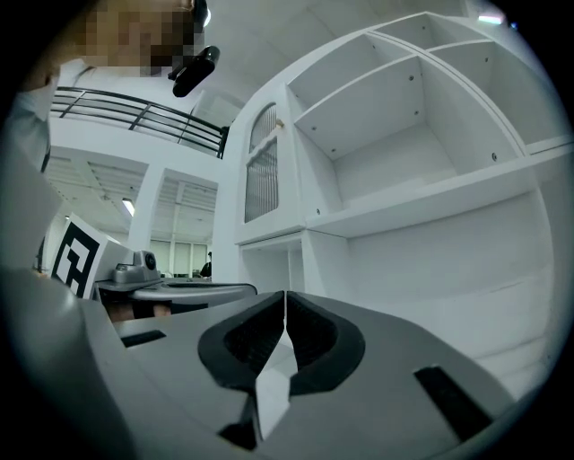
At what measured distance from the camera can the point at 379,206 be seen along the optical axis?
0.575 feet

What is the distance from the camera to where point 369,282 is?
35.9 cm

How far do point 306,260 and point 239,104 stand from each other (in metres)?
3.782

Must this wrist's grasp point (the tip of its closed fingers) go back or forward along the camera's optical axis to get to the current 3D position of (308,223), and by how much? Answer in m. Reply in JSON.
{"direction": "forward", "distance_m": 0.159}

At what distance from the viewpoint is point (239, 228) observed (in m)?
0.440

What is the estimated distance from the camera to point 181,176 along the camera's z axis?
4.881ft

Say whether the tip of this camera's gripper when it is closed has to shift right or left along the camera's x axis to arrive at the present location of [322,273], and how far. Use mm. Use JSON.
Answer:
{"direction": "right", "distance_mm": 78}

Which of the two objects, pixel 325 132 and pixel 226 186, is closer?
pixel 325 132

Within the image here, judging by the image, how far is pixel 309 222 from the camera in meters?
0.264

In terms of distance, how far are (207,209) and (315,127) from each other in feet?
10.571

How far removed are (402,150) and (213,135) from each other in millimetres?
2903

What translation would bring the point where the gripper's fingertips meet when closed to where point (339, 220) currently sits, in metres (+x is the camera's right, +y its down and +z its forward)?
(0.096, -0.065, 0.119)

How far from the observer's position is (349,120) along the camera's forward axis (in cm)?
32.3

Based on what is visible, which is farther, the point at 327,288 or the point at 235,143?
the point at 235,143

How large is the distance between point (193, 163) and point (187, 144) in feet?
2.721

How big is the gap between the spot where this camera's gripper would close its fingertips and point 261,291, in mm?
394

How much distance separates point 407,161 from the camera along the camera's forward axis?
31.0 centimetres

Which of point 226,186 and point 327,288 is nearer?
point 327,288

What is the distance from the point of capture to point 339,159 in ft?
1.593

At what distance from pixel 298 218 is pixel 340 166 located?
1.186 feet

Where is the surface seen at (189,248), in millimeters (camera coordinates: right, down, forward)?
(-4728, 998, 5678)

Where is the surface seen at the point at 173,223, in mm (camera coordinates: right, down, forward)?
(-3325, -129, 3268)

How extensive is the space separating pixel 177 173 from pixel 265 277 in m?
1.888

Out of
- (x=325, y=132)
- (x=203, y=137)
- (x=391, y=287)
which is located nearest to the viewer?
(x=391, y=287)

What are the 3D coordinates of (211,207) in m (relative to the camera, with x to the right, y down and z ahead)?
(-1.745, -0.470, 2.838)

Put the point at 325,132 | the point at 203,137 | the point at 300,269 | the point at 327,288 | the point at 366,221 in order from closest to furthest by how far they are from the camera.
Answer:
the point at 366,221
the point at 327,288
the point at 325,132
the point at 300,269
the point at 203,137

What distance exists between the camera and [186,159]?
1.476 meters
